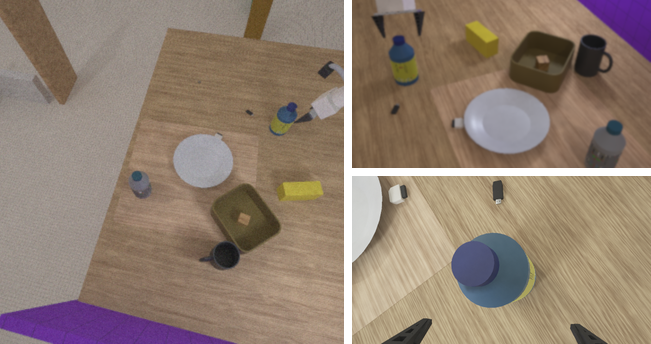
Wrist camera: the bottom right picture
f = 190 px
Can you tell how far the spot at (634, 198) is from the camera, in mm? The spot at (634, 198) sits about 233 millimeters away.
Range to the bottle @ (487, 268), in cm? About 12.2 centimeters from the camera.
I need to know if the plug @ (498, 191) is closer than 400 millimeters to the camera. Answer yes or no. yes
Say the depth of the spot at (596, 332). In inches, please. Maybe 8.7 inches.
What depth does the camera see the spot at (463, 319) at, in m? 0.262 meters.
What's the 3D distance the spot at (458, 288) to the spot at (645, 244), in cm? It comes to 24.0 centimeters.
